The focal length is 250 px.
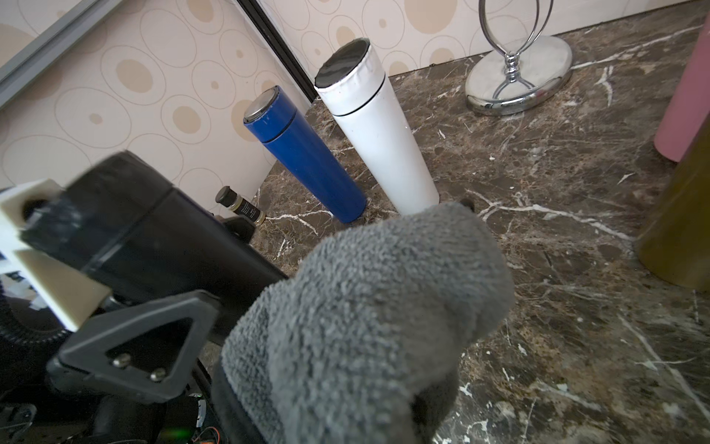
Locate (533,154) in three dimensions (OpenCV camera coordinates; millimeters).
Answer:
(238, -81, 326)

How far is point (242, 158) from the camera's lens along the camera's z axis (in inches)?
27.74

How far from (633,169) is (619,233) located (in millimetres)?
74

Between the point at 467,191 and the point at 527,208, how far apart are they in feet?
0.247

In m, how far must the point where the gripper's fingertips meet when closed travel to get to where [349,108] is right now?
0.199

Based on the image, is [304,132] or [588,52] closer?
[304,132]

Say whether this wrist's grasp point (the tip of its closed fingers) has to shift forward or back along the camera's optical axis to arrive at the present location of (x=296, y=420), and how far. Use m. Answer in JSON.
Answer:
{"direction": "back", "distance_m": 0.042}

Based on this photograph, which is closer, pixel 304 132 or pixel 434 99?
pixel 304 132

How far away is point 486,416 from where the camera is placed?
228 millimetres

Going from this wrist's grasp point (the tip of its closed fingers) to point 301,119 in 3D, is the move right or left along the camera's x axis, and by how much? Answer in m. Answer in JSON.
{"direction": "left", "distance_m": 0.068}

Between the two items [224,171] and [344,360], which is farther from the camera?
[224,171]

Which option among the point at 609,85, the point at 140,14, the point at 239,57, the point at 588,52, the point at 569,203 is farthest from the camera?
the point at 239,57

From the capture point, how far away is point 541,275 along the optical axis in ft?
0.847

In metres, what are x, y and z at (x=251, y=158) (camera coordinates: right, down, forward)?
(-0.299, -0.170, 0.724)

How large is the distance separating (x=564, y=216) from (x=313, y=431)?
0.332m

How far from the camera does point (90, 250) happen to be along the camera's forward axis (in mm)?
120

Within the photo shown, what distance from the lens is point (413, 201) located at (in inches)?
13.18

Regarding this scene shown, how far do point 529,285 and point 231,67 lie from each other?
0.779m

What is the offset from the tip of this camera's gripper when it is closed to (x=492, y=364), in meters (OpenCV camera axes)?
(0.137, 0.081, 0.149)

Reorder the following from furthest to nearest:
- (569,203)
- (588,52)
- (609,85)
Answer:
(588,52), (609,85), (569,203)

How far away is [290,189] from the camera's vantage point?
0.601 metres

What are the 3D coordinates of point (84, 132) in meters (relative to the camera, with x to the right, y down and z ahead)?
(-0.519, -0.158, 0.476)

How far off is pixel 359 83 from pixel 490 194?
0.740 ft

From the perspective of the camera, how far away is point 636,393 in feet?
0.626

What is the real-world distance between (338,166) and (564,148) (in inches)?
11.67

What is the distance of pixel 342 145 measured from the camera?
22.77 inches

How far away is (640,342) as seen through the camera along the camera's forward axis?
20.2cm
